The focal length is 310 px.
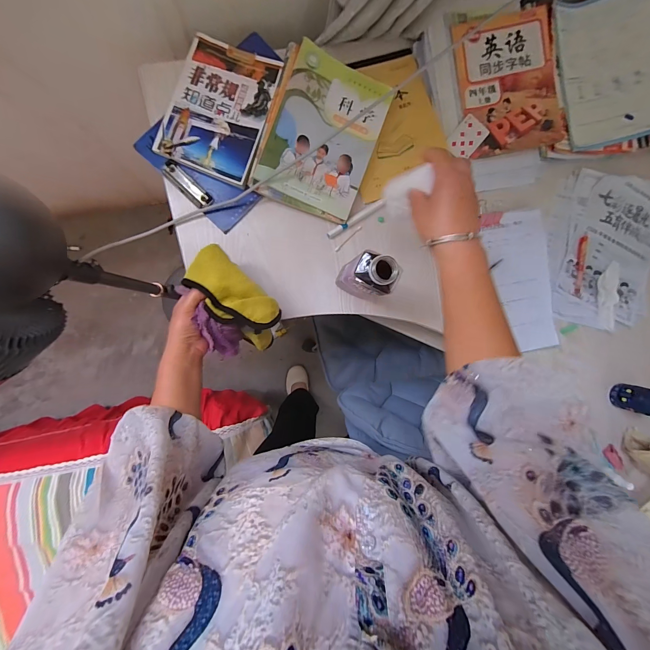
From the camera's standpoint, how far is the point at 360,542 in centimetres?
24.5

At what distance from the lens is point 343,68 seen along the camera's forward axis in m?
0.560

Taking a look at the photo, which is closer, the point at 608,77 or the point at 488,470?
the point at 488,470

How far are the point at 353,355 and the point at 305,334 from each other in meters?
0.475

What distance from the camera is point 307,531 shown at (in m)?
0.243

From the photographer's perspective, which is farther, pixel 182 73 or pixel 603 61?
pixel 603 61

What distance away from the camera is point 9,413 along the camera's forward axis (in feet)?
3.983

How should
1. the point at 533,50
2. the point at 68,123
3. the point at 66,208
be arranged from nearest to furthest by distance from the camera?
the point at 533,50
the point at 68,123
the point at 66,208

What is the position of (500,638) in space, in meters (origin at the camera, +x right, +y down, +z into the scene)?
(0.100, 0.178, 0.174)

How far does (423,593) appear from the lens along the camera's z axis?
202 millimetres

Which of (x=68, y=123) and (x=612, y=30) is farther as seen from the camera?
(x=68, y=123)

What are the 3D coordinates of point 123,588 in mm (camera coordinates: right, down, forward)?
(-129, 169, 197)

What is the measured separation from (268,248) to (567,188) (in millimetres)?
646

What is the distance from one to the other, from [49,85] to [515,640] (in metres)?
1.199

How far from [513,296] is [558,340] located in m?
0.138

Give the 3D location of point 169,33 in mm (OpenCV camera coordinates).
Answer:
(-289, -543, 570)

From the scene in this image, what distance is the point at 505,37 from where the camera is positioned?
0.600 m

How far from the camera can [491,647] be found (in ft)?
0.573

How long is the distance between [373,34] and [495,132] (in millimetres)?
297

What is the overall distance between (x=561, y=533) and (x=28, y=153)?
4.151ft

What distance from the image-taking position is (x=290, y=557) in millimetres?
222

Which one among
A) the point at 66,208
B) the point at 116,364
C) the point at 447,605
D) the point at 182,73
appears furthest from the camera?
the point at 116,364

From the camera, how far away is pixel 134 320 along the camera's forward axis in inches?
50.13
